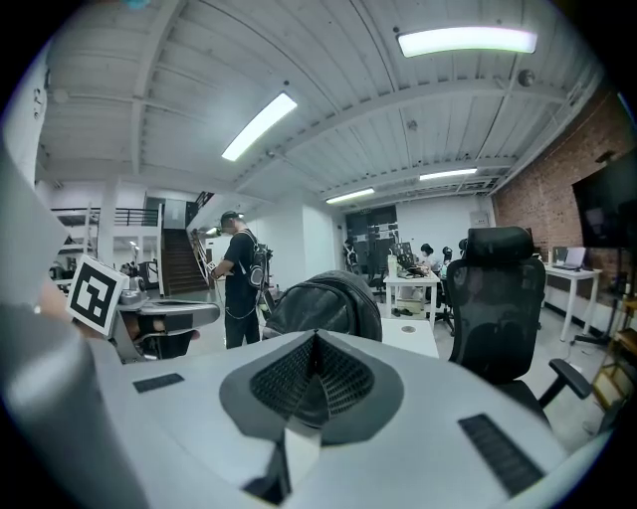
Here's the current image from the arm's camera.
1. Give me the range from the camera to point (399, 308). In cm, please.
239.8 cm
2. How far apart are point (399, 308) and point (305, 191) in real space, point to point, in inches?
131.7 in
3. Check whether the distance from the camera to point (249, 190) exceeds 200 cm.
Yes
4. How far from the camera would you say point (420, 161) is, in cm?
243.1 cm
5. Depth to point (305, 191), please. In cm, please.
359.7 cm
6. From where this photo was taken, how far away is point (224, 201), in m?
3.569 m
